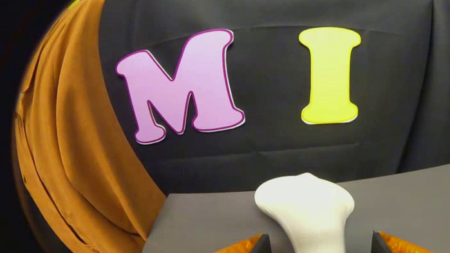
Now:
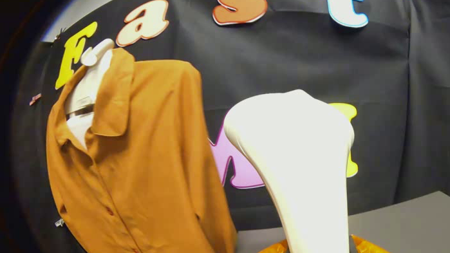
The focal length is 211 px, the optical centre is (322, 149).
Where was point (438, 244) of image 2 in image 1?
out of view
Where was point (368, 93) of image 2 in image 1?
[378, 21]
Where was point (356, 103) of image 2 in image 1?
[360, 30]
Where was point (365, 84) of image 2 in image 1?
[374, 11]
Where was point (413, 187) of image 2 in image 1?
[429, 145]
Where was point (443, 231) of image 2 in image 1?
out of view
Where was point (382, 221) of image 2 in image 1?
[371, 206]
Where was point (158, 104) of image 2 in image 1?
out of view
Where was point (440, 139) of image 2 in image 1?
out of view
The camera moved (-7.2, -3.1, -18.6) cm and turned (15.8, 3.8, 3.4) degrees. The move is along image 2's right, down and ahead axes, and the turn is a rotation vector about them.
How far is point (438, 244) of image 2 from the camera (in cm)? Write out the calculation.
In image 1: out of view, so can't triangulate
Estimated depth ≈ 31.3 cm
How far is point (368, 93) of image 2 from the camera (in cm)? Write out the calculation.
In image 1: (378, 21)
Lens distortion: too large to triangulate
Estimated depth ≈ 83.0 cm
